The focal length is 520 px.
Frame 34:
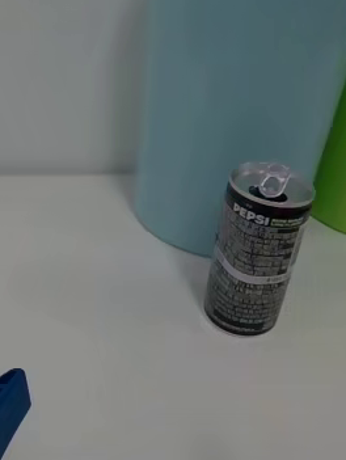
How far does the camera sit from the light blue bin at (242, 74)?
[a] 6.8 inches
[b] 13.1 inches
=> b
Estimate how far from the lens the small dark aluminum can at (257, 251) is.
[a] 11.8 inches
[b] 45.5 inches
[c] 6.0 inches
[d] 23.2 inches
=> a
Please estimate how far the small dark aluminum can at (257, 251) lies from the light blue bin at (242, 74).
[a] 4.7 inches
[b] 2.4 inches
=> a
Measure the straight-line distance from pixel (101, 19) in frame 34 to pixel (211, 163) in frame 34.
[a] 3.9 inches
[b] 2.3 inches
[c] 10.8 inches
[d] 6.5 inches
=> d
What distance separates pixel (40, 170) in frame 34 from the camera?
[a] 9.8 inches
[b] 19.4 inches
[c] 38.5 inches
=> b
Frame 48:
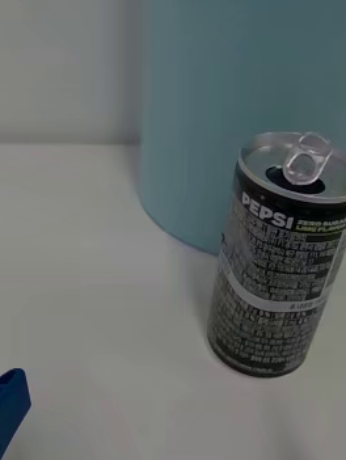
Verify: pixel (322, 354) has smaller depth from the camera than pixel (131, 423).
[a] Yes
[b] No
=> b
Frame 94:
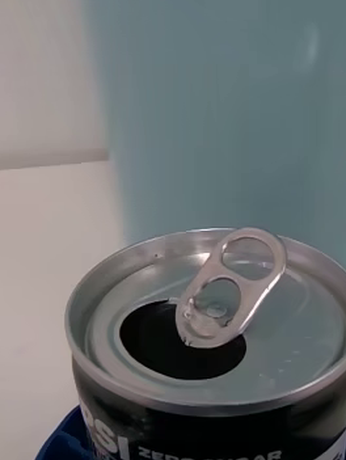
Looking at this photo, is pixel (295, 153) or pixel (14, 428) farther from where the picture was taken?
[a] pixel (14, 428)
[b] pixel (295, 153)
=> a
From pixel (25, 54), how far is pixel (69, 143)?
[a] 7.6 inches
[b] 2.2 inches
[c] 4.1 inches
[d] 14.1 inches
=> b
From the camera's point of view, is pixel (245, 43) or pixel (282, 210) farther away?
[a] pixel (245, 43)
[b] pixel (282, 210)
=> b
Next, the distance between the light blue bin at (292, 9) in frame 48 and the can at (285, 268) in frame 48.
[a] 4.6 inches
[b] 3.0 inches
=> a
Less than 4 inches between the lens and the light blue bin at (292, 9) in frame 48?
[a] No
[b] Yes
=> a
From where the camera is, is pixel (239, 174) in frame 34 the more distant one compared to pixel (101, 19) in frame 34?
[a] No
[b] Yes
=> a
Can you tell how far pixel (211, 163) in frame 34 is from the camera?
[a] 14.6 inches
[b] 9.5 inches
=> a
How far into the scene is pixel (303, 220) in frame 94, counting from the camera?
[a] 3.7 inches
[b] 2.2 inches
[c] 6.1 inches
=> c
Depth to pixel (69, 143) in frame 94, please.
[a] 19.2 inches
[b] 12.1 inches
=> b
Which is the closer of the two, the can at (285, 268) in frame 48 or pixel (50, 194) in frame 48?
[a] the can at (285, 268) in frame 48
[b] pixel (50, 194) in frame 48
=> a
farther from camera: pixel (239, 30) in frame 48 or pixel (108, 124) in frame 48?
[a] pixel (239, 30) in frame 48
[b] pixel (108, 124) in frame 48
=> b
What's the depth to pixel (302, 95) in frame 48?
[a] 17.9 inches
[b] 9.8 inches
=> b
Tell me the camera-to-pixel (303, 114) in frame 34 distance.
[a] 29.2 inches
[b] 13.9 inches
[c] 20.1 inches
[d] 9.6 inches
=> b
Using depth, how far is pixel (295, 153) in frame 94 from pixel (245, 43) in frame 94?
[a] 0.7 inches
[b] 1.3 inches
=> b
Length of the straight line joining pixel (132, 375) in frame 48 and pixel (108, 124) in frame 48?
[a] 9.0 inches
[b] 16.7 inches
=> a
